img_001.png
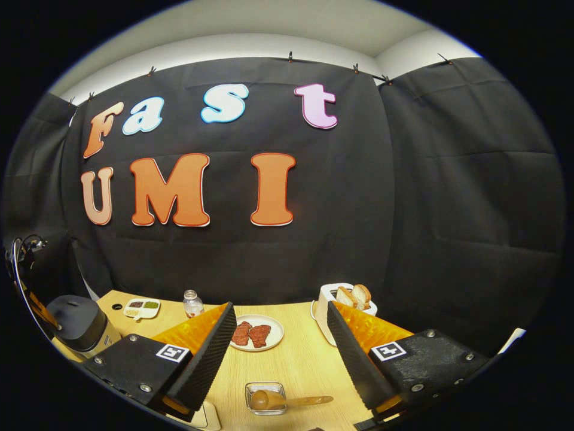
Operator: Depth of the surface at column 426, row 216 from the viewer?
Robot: Somewhere near 23.8 inches.
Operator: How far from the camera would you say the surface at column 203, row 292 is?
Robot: Estimated at 26.2 inches.
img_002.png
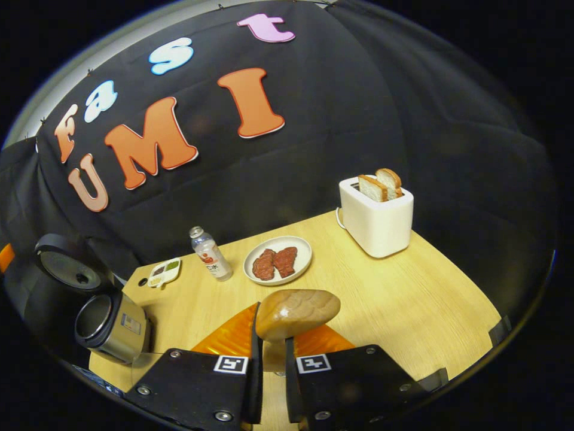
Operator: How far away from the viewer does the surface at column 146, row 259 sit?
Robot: About 27.4 inches from the camera.
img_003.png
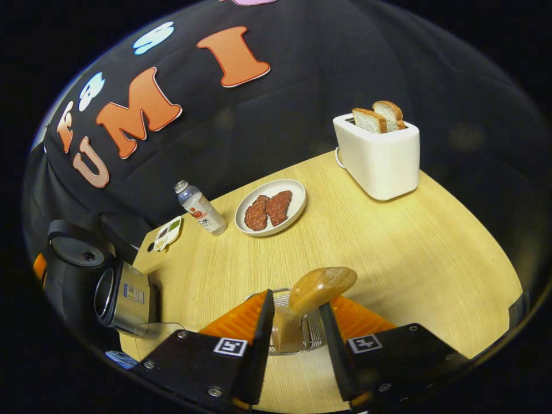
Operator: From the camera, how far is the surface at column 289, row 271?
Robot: 12.2 inches or so.
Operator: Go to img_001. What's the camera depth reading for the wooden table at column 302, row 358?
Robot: Its depth is about 14.7 inches.
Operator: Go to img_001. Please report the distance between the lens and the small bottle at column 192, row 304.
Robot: About 16.9 inches.
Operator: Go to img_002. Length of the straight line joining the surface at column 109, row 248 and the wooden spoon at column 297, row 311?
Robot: My estimate is 40.6 inches.
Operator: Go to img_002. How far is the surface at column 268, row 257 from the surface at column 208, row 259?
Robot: Best guess: 6.4 inches.
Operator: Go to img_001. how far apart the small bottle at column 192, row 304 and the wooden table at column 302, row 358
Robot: Approximately 13.6 inches.
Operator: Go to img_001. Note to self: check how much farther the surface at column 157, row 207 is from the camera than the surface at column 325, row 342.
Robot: My estimate is 6.2 inches.
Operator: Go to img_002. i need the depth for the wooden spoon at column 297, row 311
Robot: Around 3.1 inches.
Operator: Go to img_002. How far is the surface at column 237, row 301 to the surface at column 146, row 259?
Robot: I'd say 24.0 inches.
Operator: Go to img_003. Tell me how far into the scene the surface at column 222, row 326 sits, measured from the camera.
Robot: 3.4 inches.
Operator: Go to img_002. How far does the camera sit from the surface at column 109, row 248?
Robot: I'd say 24.3 inches.
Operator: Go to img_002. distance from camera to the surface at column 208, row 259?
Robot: Roughly 17.6 inches from the viewpoint.
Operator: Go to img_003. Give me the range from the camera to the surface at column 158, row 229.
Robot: Roughly 28.0 inches.
